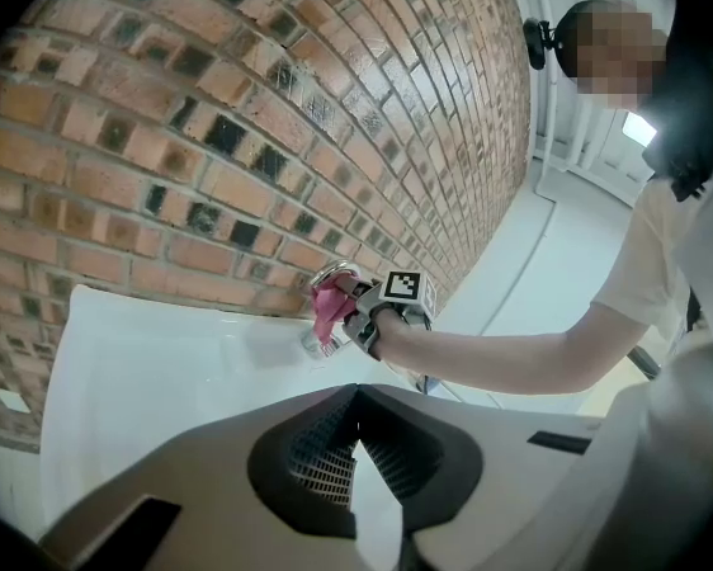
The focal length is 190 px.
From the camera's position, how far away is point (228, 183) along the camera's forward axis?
9.37 inches

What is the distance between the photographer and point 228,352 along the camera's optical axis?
32.4 centimetres

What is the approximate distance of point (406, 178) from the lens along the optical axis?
452mm

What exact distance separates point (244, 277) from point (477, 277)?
169.6cm

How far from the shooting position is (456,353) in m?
0.240

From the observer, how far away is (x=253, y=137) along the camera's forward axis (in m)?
0.220

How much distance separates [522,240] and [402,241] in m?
1.449

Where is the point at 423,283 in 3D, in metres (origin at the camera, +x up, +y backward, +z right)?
(0.003, -0.287, 0.104)

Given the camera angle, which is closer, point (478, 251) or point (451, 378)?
point (451, 378)

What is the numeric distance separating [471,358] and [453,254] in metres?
0.906

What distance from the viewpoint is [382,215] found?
1.573 feet

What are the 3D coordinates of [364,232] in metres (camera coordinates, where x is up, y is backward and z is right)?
(0.135, -0.478, 0.021)

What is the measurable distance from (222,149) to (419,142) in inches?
16.97

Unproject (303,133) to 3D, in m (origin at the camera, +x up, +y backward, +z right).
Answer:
(0.246, -0.258, -0.086)

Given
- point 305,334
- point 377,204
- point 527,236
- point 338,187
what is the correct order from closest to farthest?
point 338,187 < point 377,204 < point 305,334 < point 527,236

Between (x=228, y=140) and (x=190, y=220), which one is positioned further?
(x=190, y=220)

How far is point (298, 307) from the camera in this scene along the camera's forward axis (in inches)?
19.06

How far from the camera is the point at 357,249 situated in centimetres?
49.7

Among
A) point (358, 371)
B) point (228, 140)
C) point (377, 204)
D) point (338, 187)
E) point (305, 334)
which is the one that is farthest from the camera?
point (358, 371)

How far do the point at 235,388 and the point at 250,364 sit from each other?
0.060 meters

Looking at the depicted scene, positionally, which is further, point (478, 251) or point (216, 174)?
point (478, 251)

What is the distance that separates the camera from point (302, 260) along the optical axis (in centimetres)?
41.0

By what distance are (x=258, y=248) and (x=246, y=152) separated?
162 millimetres
